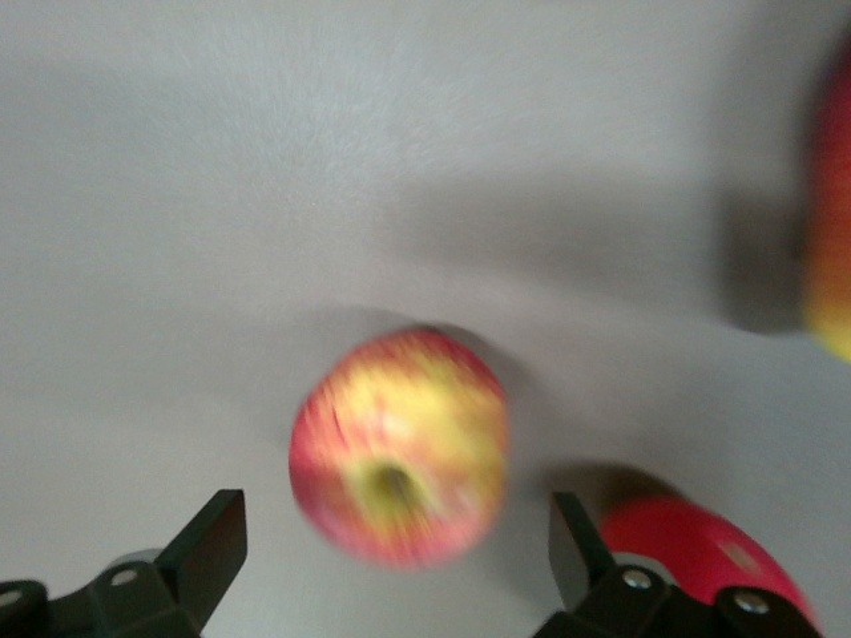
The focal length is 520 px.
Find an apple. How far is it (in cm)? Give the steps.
Location: (399, 448)
Edges: (290, 443), (506, 453)
Span in pixels = √((506 - 290)² + (453 - 443)²) = 216 px
Real span ≈ 6.5 cm
Depth = focal length · real span / span in pixels = 520 · 6.5 / 216 = 15.6 cm
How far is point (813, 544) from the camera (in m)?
0.204
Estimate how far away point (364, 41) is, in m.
0.174
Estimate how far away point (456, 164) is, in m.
0.182
